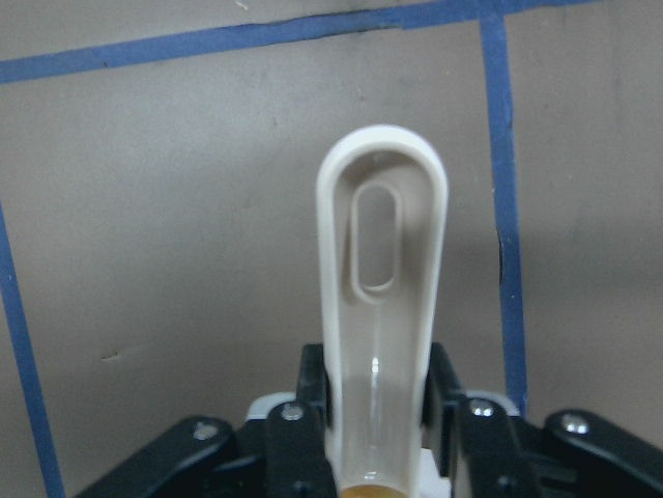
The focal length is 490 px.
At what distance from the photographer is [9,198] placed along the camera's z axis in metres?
0.228

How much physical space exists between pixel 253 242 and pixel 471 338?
11.1cm

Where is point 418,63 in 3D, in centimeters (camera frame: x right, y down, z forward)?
(3.4, -7.9, 20.8)

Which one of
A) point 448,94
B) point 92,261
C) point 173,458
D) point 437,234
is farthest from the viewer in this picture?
point 92,261

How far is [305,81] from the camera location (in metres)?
0.212

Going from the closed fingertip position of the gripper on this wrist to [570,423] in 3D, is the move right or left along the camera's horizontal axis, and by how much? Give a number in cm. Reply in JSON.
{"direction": "right", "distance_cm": 3.7}

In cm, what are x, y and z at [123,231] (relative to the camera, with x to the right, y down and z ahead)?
(-10.2, -0.7, 22.7)

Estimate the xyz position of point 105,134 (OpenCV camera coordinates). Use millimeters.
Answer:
(-107, -52, 221)

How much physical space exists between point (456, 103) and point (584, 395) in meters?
0.147

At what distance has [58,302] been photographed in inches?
9.24

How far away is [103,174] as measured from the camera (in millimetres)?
224

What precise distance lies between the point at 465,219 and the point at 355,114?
6.7 cm

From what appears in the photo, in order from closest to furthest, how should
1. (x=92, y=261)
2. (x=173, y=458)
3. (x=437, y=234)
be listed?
(x=173, y=458)
(x=437, y=234)
(x=92, y=261)

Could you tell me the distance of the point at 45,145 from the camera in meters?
0.224

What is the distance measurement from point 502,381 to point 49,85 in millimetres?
249

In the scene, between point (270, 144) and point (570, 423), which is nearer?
point (570, 423)

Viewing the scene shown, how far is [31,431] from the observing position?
0.246m

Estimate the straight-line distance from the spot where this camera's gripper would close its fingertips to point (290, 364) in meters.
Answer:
0.083

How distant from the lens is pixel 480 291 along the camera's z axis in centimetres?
22.1

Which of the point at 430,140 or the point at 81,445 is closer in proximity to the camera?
the point at 430,140

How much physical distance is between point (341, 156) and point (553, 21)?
0.134m

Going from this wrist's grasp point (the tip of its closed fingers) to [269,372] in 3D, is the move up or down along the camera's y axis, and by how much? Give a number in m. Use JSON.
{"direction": "down", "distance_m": 0.022}

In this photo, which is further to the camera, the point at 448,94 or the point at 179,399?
the point at 179,399

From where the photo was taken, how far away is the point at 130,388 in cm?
23.9

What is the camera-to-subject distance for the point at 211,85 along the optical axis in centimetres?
21.5

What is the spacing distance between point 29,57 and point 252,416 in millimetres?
203

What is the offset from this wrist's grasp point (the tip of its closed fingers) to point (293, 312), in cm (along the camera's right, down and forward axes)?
(-3.3, -0.8, 6.9)
